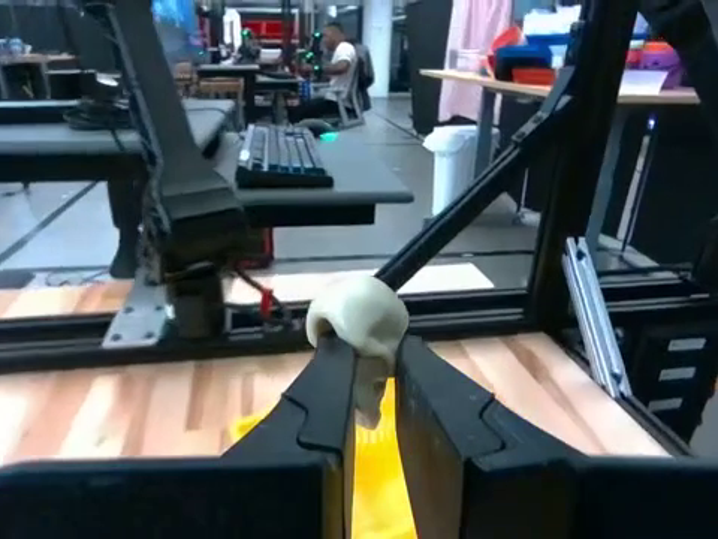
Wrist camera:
Prompt: When you look at this photo, can you tell me which of the two, the spot at pixel (x=510, y=113) or the spot at pixel (x=262, y=199), is positioned farther away from the camera that took it?
Response: The spot at pixel (x=510, y=113).

Prompt: By what amount is the spot at pixel (x=322, y=86) deeper than the spot at pixel (x=156, y=84)?
Response: 370.0 cm.

Prompt: Between the spot at pixel (x=195, y=425) and the spot at pixel (x=657, y=253), how much farther out is the latter?
Response: 202.0 cm.

Prompt: Camera-to-spot at pixel (x=564, y=271) range?
Response: 48.7 cm.

Prompt: Not the pixel distance, the real one: how far is the spot at pixel (x=156, y=84) from the spot at pixel (x=657, y=253)?
Response: 254.6 cm.

